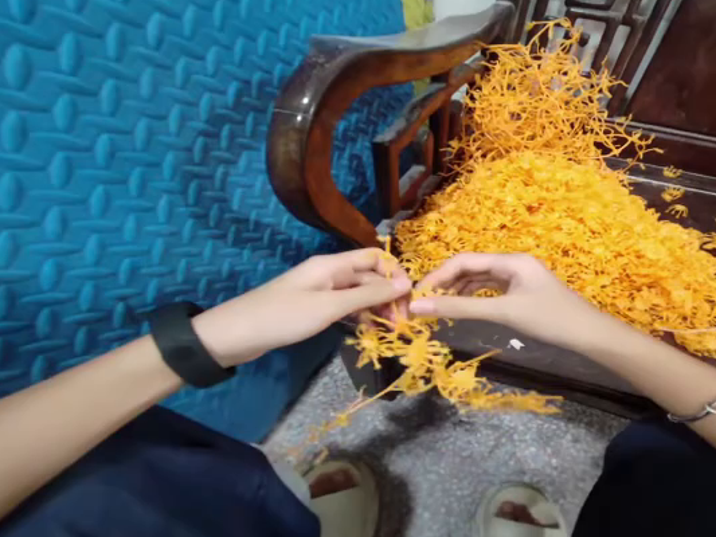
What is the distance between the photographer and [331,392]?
2.286 feet

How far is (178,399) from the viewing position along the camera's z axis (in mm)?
462

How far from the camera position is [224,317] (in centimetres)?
22.5

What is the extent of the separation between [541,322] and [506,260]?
0.054 meters

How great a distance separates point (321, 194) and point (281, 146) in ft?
0.143

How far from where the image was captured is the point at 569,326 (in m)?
0.213

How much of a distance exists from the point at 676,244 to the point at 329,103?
0.349 meters

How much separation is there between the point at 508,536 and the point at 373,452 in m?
0.225

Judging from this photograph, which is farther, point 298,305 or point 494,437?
point 494,437

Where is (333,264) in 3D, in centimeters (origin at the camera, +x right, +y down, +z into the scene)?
(-1.1, -0.4, 24.9)

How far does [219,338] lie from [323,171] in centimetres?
13.7

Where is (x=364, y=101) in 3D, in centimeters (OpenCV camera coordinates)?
(1.1, -26.8, 52.0)

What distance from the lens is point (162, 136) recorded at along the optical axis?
34.1cm

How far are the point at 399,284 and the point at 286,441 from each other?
20.52 inches

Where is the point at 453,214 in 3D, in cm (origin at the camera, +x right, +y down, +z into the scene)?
(9.7, -7.3, 41.6)

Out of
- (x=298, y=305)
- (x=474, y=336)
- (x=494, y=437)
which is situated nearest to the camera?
(x=298, y=305)

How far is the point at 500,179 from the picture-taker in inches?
16.03

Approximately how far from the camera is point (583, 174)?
0.397 meters

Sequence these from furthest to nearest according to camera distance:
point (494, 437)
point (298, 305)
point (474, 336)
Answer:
point (494, 437) → point (474, 336) → point (298, 305)

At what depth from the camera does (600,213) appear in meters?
0.376

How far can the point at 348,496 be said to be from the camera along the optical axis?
1.725ft
